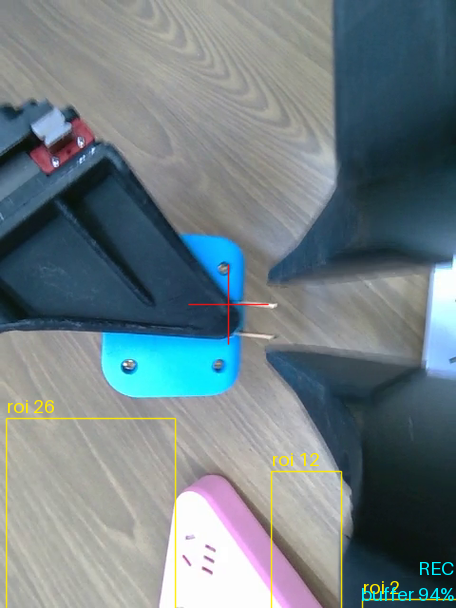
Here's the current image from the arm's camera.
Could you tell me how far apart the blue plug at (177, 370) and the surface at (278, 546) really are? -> 16.2 cm
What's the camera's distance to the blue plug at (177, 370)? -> 14.6 cm
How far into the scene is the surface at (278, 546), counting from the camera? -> 23.2 cm
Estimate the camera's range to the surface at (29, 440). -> 29.1 cm
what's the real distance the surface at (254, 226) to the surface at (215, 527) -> 18.6 cm
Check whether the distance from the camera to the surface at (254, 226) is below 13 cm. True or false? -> false
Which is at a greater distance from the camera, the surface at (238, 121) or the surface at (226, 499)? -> the surface at (238, 121)
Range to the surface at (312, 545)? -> 22.7 cm
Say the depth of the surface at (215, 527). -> 21.0 cm
